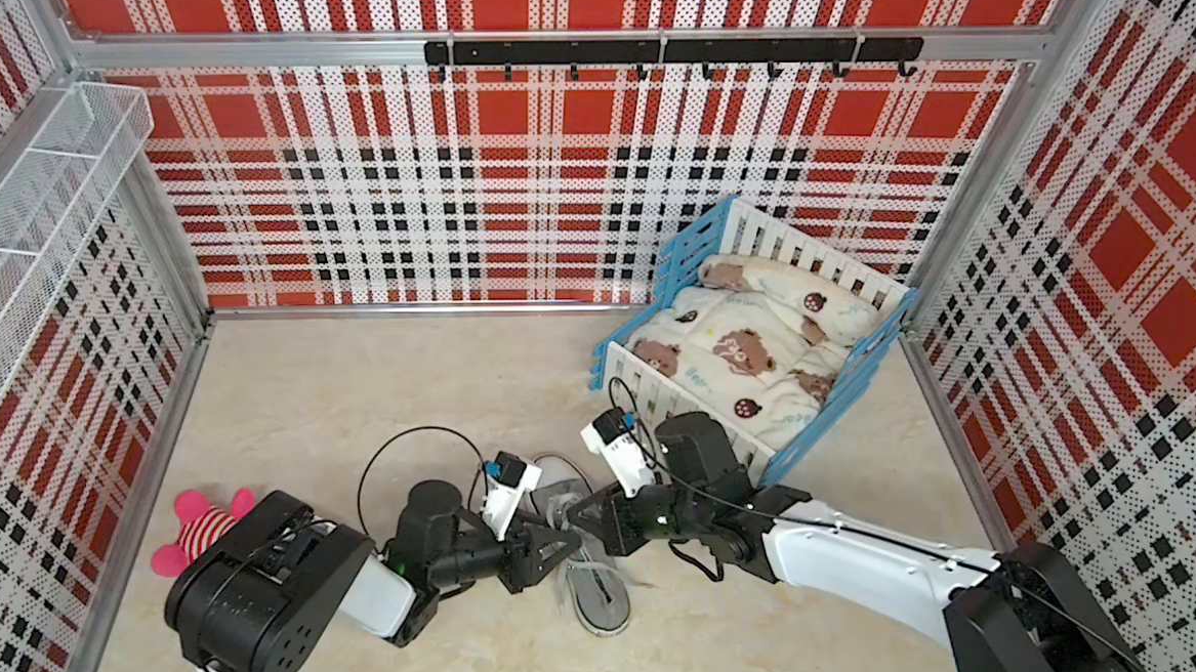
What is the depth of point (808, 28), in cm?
91.4
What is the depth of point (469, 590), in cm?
85.6
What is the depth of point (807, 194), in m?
1.118
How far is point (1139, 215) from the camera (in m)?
0.816
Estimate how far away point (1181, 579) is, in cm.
76.9
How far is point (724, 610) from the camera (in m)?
0.917
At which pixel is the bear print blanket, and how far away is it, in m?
(766, 345), 1.041 m
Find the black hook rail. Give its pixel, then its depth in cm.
(837, 51), 90.3 cm
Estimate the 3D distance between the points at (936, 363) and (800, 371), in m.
0.334
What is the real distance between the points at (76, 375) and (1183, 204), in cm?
126.3
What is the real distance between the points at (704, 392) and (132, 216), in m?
0.843
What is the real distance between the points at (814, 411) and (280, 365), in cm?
77.9
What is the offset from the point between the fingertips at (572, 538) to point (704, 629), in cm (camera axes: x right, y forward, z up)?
15.8, 0.1, -10.9
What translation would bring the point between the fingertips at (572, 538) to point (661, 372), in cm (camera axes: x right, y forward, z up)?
13.2, 13.6, 20.1
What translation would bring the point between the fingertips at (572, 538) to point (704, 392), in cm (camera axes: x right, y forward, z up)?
18.5, 11.3, 17.3
